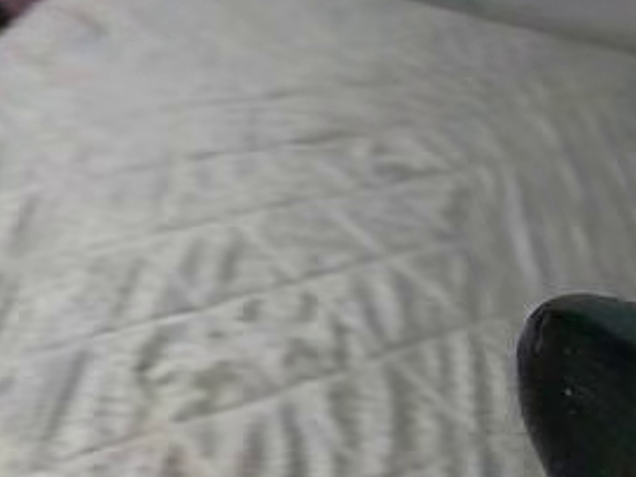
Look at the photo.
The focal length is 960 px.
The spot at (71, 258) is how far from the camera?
About 69.4 cm from the camera.
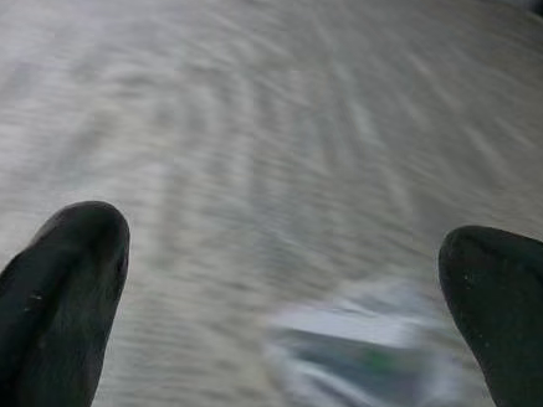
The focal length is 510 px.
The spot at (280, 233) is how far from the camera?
About 35.1 cm from the camera.
